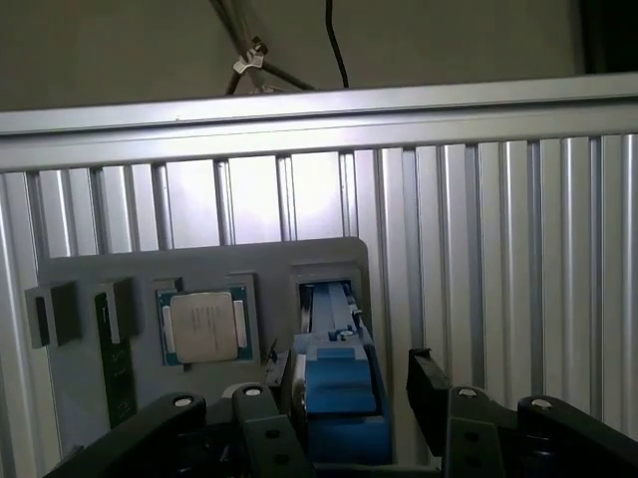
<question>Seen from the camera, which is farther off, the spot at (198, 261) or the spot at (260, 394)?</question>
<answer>spot at (198, 261)</answer>
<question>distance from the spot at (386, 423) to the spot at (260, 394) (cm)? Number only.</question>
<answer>3.5</answer>
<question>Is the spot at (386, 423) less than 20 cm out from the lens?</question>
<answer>yes</answer>
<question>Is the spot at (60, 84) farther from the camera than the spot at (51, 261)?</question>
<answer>yes</answer>
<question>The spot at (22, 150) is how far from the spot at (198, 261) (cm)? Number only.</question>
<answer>13.2</answer>
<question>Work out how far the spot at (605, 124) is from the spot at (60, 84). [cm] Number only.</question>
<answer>114.7</answer>
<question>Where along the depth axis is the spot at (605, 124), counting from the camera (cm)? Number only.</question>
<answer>25.4</answer>
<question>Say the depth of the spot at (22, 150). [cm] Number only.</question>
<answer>24.5</answer>
